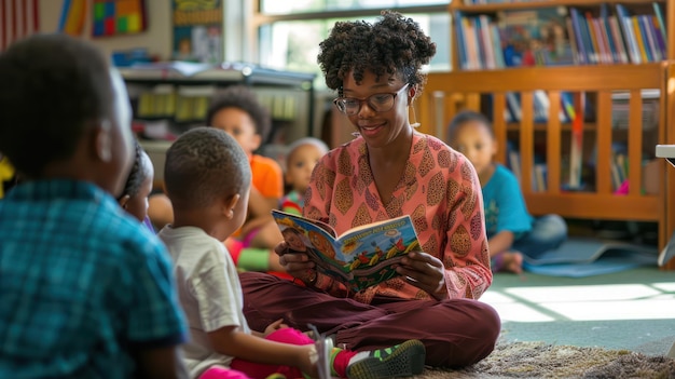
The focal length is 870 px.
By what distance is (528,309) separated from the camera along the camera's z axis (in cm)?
256

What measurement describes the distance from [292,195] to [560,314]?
129 cm

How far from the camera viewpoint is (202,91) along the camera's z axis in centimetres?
454

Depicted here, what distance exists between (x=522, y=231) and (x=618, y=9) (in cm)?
113

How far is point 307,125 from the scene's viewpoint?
4.70 meters

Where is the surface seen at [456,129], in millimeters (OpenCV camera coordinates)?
(473, -239, 3467)

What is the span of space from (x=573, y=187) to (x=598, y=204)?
0.28 m

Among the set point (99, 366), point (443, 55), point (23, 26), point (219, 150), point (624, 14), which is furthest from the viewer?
point (23, 26)

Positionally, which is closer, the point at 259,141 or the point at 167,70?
the point at 259,141

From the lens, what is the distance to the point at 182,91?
461 centimetres

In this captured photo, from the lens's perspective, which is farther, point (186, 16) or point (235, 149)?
point (186, 16)

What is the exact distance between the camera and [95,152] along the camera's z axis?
36.6 inches

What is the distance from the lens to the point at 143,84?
475cm

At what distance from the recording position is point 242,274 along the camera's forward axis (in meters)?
2.09

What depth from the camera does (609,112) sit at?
356 cm

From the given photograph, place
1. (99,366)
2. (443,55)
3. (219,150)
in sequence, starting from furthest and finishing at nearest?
(443,55) → (219,150) → (99,366)

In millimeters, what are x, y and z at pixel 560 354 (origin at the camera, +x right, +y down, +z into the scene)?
(492, 365, 1933)

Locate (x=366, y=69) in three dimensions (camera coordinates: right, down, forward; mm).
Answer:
(61, -256, 1873)

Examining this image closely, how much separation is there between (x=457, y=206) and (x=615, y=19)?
221cm

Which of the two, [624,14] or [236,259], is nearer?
[236,259]

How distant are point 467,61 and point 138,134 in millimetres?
1783

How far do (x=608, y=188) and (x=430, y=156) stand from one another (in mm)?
1890

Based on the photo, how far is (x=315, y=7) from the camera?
4.88 meters
